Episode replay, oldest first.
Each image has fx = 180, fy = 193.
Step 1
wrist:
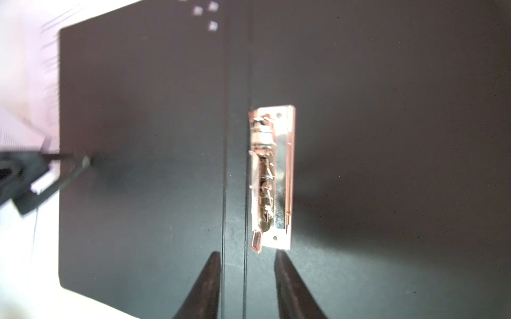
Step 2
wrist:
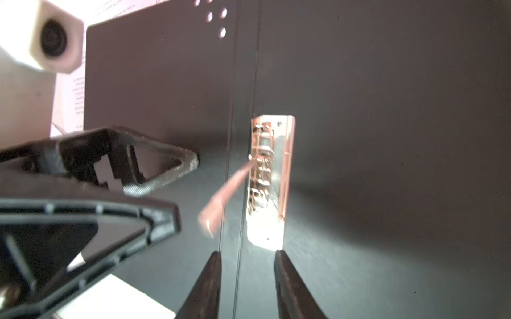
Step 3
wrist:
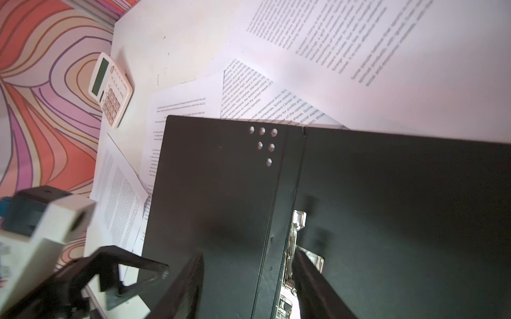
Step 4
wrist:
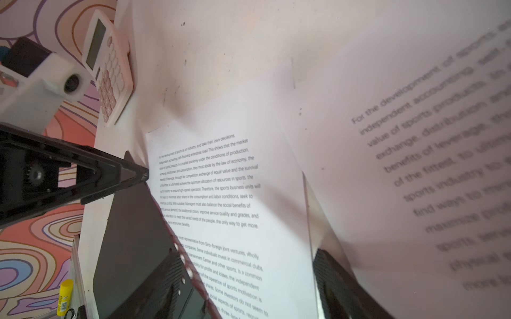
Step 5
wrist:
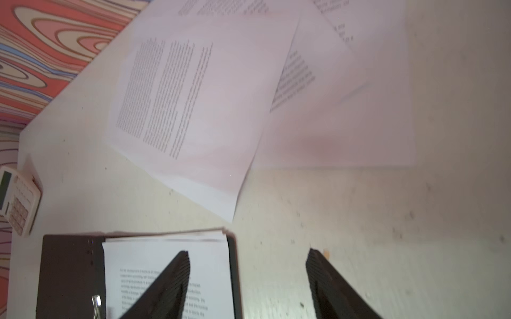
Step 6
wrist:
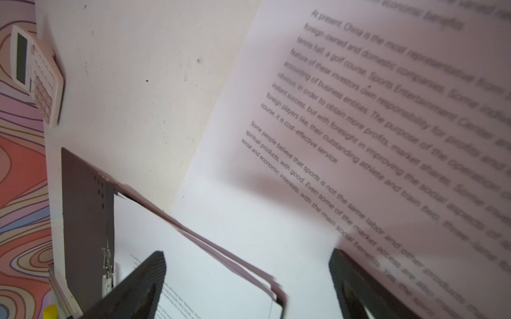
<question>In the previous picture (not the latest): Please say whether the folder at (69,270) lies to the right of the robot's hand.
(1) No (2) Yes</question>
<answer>1</answer>
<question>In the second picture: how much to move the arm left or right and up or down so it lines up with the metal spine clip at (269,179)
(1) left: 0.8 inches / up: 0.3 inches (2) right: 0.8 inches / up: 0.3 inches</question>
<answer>2</answer>
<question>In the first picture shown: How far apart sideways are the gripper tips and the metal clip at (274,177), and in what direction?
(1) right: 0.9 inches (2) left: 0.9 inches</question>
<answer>1</answer>
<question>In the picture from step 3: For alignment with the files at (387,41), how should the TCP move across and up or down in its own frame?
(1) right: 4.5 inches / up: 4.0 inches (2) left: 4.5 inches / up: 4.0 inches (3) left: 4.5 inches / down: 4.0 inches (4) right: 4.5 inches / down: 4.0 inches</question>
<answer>1</answer>
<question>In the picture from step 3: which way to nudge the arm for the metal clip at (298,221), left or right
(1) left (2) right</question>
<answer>2</answer>
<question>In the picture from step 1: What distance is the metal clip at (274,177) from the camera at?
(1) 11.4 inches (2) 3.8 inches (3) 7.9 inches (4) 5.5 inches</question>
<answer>4</answer>
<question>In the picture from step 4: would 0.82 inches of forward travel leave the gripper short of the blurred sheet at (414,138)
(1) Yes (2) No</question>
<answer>2</answer>
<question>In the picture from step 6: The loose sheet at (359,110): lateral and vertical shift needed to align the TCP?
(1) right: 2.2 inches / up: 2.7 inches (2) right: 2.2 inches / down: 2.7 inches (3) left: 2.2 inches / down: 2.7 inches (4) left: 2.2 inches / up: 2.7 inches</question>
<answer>1</answer>
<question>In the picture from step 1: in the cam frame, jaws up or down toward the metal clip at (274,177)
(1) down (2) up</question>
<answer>2</answer>
